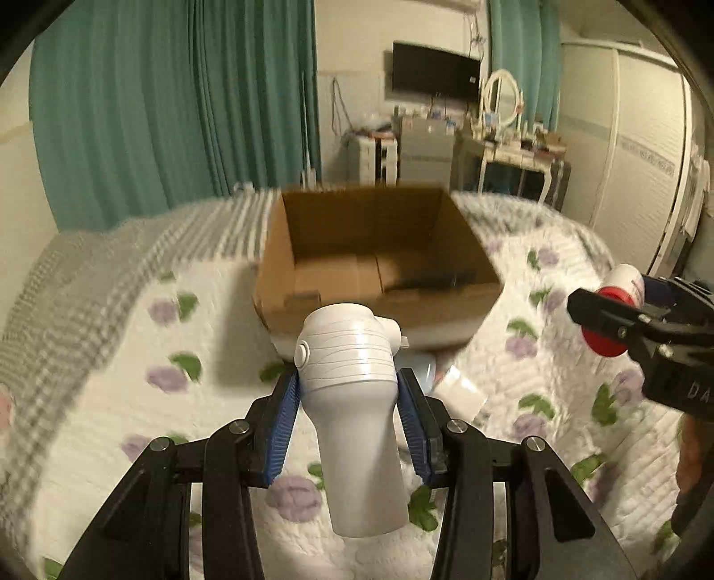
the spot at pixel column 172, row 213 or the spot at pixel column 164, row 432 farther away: the spot at pixel column 172, row 213
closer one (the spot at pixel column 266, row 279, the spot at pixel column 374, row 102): the spot at pixel column 266, row 279
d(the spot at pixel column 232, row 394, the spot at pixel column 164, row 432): 0.082 m
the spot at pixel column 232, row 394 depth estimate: 0.247 m
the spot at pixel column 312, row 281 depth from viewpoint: 0.364 m
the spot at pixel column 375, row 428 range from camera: 0.097 m
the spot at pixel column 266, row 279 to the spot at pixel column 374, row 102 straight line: 2.078 m
